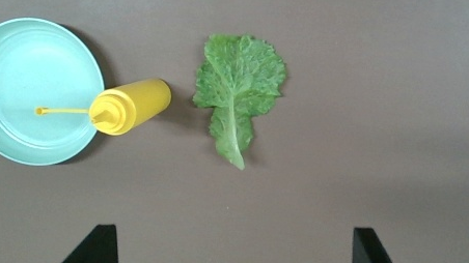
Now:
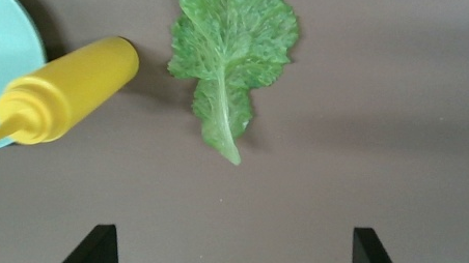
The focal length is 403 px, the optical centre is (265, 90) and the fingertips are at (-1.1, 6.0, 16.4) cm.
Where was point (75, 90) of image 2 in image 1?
[138, 102]
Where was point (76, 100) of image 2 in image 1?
[138, 108]
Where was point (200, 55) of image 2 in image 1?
[216, 90]
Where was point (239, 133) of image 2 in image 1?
[243, 147]
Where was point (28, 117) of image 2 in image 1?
[112, 113]
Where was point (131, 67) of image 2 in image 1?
[166, 99]
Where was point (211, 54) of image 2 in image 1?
[224, 89]
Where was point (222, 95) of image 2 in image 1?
[231, 117]
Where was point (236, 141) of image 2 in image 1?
[241, 152]
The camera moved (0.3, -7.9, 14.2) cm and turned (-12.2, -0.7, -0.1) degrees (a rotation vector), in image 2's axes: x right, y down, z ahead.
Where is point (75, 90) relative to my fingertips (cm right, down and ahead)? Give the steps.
Same point in image 1: (138, 102)
Lens distortion: small
With the camera's turn undone = (138, 102) rotated by (12.2, 0.7, 0.1) degrees = (141, 15)
Disparity in y = 15 - 90 = -75 px
Pixels from centre = 15 - 90 = -75 px
Depth = (focal length * move down - pixels from centre * move ahead) / disparity = (403 * (-7.9) - (-75) * 14.2) / (-75) = (-3183.7 - (-1065)) / (-75) = -2118.7 / (-75) = 28.2 cm
Right of the camera = (x - centre x) * depth / focal length = (75 - 265) * 28.2 / 403 = -13.3 cm
Down from the camera = (y - centre y) * depth / focal length = (90 - 90) * 28.2 / 403 = 0.0 cm
Offset = (right, down, depth) - fingertips = (-13.3, 0.0, 28.2) - (-1.1, 6.0, 16.4) = (-12.2, -6.0, 11.8) cm
Would closing now pinch that exact spot? no
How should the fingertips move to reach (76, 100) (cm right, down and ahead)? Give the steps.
Same point in image 1: (138, 108)
Lens distortion: small
With the camera's turn undone = (138, 108) rotated by (12.2, 0.7, 0.1) degrees = (142, 21)
Disparity in y = 21 - 100 = -79 px
Pixels from centre = 21 - 90 = -69 px
Depth = (focal length * move down - pixels from centre * move ahead) / disparity = (403 * (-7.9) - (-69) * 14.2) / (-79) = (-3183.7 - (-979.8)) / (-79) = -2203.9 / (-79) = 27.9 cm
Right of the camera = (x - centre x) * depth / focal length = (76 - 265) * 27.9 / 403 = -13.1 cm
Down from the camera = (y - centre y) * depth / focal length = (100 - 90) * 27.9 / 403 = 0.7 cm
Offset = (right, down, depth) - fingertips = (-13.1, 0.7, 27.9) - (-1.1, 6.0, 16.4) = (-12.0, -5.3, 11.5) cm
Would closing now pinch that exact spot? no
